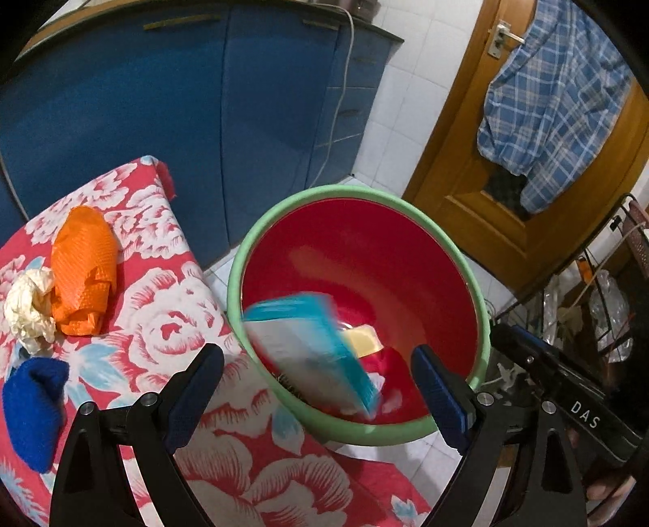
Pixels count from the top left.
Query: Quick one: point (190,311) or point (491,190), which is farther out from the camera?
Result: point (491,190)
Query: Which has more distance from the camera: point (352,328) or point (187,218)?
Result: point (187,218)
Query: From the camera's point of view, is point (440,466) more than 0.4 meters away?
Result: Yes.
Query: Compare the depth of point (161,105) and point (282,103); which is closer to the camera?
Result: point (161,105)
Query: From point (161,105), how far is point (440,466)? (Unit: metres) A rough figure will do. Just the number.
Result: 1.07
